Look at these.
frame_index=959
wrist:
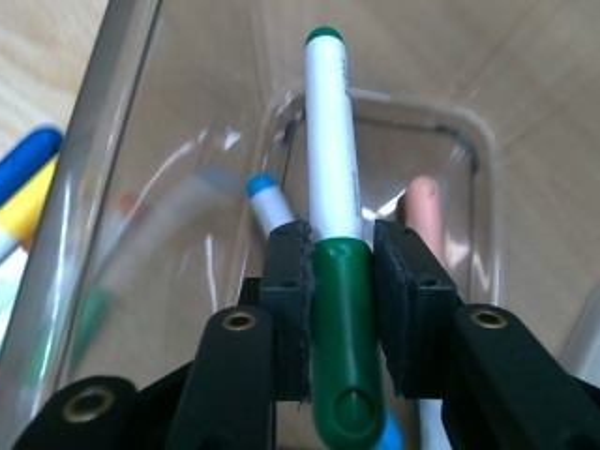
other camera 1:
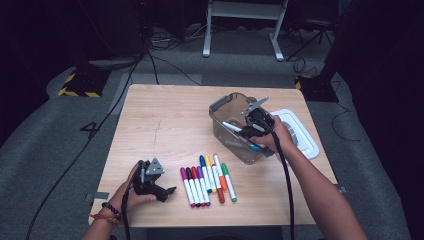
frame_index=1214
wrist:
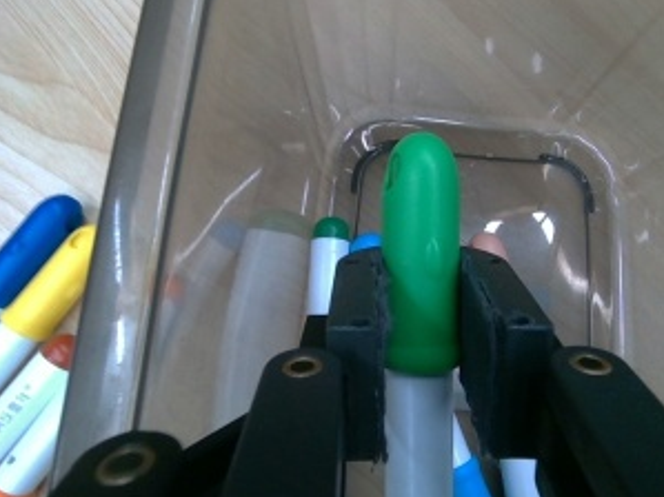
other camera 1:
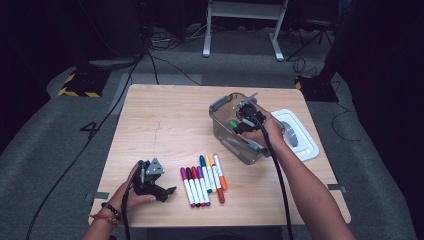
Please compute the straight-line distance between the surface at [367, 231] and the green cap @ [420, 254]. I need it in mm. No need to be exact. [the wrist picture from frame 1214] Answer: 105 mm
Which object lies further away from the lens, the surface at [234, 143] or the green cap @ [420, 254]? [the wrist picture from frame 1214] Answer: the surface at [234, 143]
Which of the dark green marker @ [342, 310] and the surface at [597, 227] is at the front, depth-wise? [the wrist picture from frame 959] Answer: the dark green marker @ [342, 310]
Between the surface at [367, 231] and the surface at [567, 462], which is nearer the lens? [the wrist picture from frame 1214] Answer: the surface at [567, 462]
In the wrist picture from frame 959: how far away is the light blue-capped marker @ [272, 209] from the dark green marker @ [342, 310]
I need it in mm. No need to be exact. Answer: 106 mm
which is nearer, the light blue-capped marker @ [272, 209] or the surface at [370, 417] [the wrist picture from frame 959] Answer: the surface at [370, 417]
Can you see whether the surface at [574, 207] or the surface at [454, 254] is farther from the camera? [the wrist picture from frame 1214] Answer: the surface at [574, 207]
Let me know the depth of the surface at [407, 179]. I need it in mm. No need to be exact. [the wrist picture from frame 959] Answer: 214 mm
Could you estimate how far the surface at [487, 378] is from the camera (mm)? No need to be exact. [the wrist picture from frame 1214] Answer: 74 mm
